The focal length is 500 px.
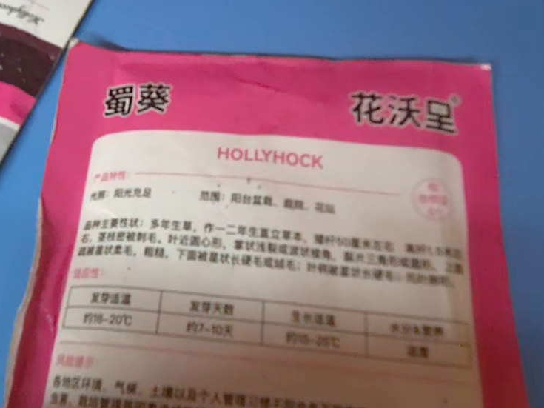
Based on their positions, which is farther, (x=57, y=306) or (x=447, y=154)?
(x=447, y=154)

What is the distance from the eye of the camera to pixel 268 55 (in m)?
0.14

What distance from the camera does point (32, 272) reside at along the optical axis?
0.11 metres

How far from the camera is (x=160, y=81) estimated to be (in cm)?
13.0

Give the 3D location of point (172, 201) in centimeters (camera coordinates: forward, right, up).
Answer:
(11.7, -2.4, 0.1)

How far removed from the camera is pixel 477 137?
13.3cm

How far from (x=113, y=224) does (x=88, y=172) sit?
1.5 centimetres

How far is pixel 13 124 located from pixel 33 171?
14 millimetres

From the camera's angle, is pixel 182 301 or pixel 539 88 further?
pixel 539 88

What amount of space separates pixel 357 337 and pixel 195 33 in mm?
88

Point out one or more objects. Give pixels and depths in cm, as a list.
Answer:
- seed bag (268, 267): 11.3 cm

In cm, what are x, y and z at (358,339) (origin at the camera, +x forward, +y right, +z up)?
(11.0, 1.8, -2.7)

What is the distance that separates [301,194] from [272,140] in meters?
0.01

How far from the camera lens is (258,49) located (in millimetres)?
140

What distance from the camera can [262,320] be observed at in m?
0.11

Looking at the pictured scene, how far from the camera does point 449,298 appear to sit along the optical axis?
11.6 cm

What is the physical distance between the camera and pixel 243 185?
0.393 ft
